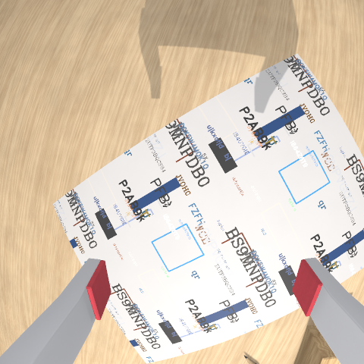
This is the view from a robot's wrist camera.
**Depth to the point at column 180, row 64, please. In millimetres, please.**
207

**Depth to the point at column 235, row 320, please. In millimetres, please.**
193

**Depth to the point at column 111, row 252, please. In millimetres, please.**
219

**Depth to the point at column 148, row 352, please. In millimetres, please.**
211

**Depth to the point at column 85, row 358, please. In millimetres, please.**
230

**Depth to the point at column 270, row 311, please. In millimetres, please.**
186

